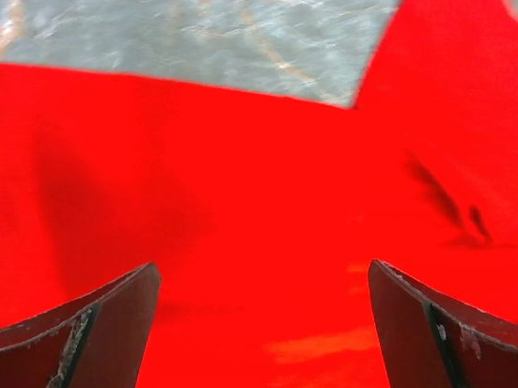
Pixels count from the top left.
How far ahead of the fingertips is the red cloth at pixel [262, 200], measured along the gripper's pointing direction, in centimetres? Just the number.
5.2
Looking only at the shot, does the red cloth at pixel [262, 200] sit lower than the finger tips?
no
